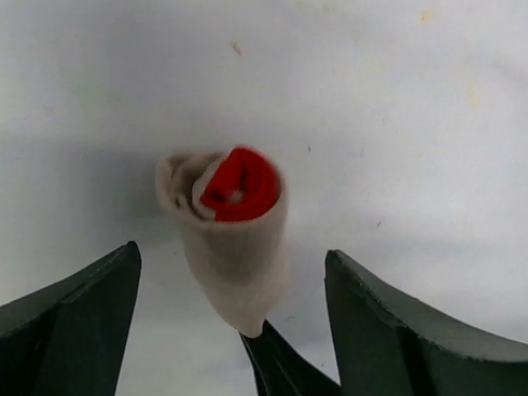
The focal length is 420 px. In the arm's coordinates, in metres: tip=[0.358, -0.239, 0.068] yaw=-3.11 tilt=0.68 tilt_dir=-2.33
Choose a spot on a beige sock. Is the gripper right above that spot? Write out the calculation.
Beige sock: at (236, 258)
Spot straight below the gripper: (215, 240)
Error right in the image ≈ 0.010 m
Error up in the image ≈ -0.011 m
Image right, in the arm's axes = (cos(yaw), sin(yaw)) = (cos(-3.11), sin(-3.11)) = (-1.000, -0.032)
Image up, in the arm's axes = (-sin(yaw), cos(yaw)) = (0.032, -1.000)
Move = error right × image right + error up × image up = 0.010 × (-1.000, -0.032) + (-0.011) × (0.032, -1.000) = (-0.010, 0.011) m
Goal = tip + move = (0.358, -0.239) + (-0.010, 0.011) = (0.348, -0.228) m
Length of the move = √((-0.010)² + 0.011²) = 0.015 m
Lined up (within 0.02 m)? 0.015 < 0.02, so yes
